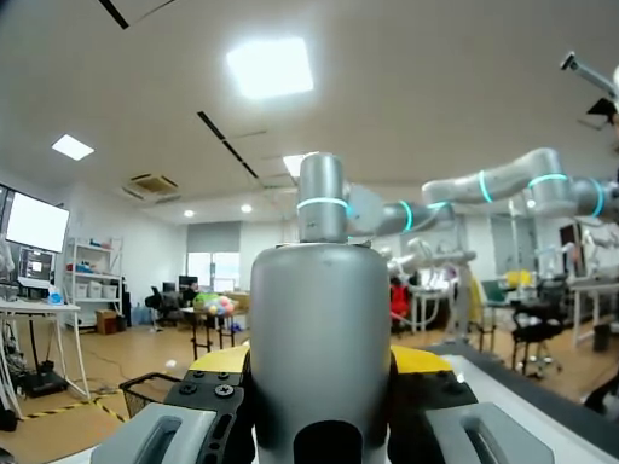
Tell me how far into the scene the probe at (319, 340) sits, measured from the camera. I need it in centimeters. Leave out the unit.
7.0

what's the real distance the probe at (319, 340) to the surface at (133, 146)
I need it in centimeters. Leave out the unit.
354.6

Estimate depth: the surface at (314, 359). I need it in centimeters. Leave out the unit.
6.8

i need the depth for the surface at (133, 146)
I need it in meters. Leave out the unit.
2.569

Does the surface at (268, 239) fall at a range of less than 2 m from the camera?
No

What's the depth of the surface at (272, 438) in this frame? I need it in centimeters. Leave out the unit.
6.5

